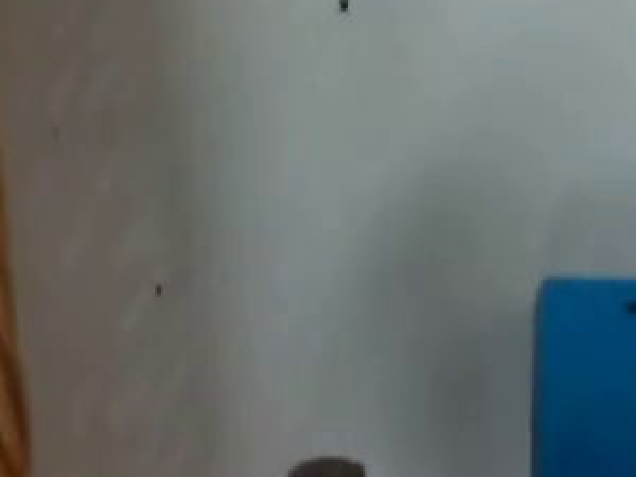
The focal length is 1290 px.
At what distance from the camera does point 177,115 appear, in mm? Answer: 203 millimeters
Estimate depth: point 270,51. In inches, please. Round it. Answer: 8 inches
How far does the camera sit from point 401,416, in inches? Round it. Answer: 8 inches
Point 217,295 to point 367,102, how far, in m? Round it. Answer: 0.04 meters
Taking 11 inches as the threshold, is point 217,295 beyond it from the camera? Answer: no
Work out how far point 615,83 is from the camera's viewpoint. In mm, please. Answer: 193 millimeters
